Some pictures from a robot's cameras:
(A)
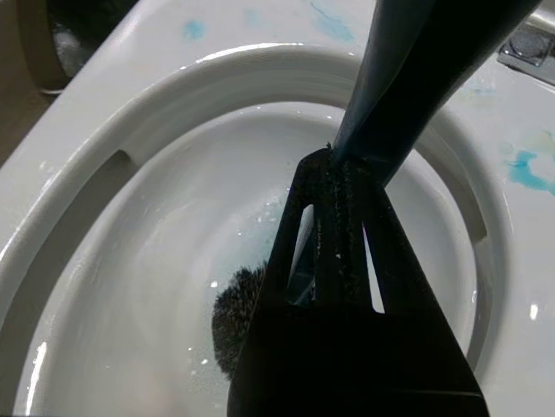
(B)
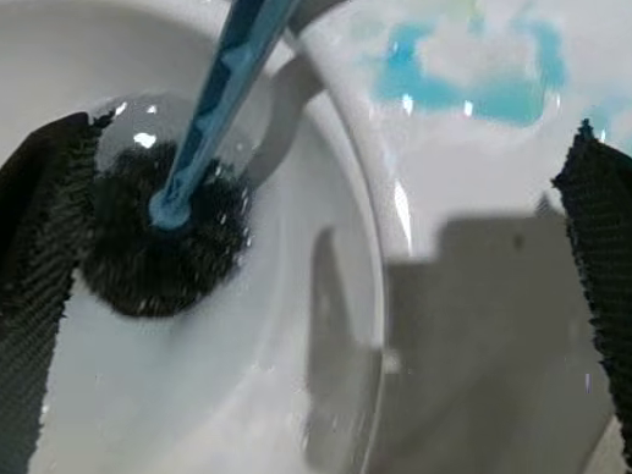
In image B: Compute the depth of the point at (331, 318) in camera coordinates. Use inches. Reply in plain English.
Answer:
Roughly 12.9 in.
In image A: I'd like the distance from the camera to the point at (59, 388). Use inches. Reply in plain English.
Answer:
Somewhere near 13.7 in.
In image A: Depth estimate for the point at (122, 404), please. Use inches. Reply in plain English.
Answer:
It's 14.9 in away.
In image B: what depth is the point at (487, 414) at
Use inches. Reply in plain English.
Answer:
Around 8.8 in.
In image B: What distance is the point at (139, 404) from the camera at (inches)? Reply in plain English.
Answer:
Looks like 15.8 in.
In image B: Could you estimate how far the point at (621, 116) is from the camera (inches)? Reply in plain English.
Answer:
Roughly 8.6 in from the viewpoint.
